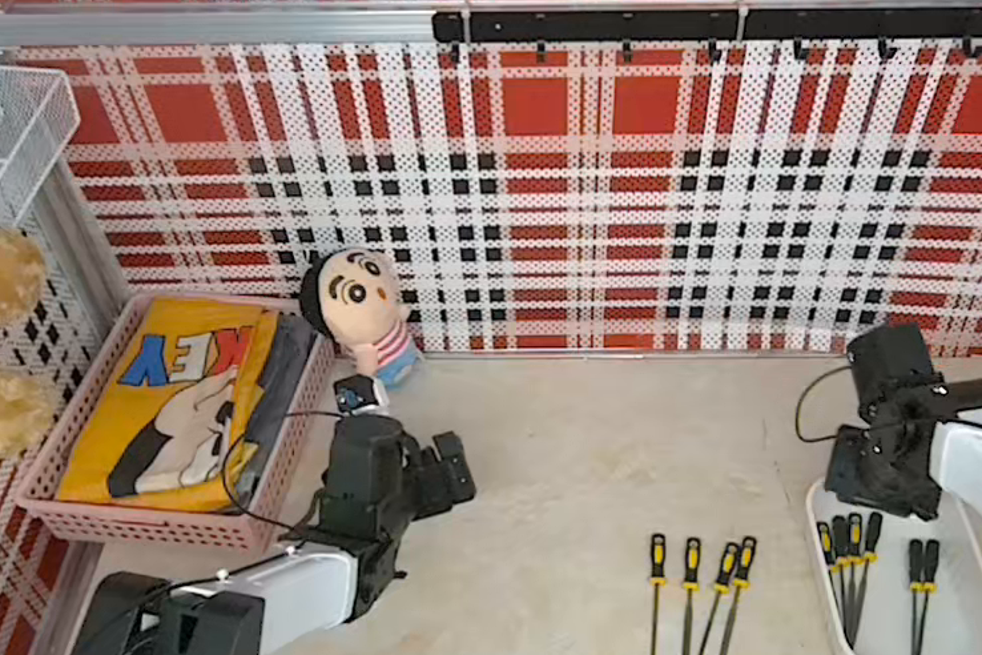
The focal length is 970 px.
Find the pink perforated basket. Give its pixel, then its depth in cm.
(178, 526), 102.1 cm
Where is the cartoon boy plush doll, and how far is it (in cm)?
(351, 292), 110.6 cm
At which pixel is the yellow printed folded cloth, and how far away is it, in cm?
(173, 420), 108.7 cm
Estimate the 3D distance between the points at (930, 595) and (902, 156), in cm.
47.7
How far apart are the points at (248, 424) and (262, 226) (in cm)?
24.6
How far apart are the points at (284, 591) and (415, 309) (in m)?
0.68
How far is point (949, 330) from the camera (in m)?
1.26
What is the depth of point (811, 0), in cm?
92.3
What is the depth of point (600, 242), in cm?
116.9
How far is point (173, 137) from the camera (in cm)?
103.9
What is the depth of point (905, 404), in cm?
72.4
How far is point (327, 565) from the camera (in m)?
0.70
